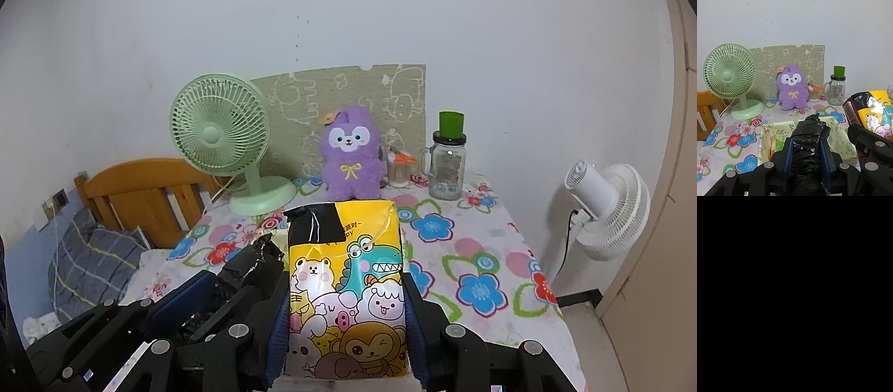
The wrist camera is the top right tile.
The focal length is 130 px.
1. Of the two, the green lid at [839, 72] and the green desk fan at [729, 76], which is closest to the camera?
the green desk fan
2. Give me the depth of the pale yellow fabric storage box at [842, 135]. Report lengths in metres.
0.281 m
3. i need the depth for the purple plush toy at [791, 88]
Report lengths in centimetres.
55.0 cm
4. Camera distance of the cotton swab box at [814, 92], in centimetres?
61.5 cm
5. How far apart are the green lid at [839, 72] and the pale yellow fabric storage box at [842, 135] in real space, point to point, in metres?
0.344 m
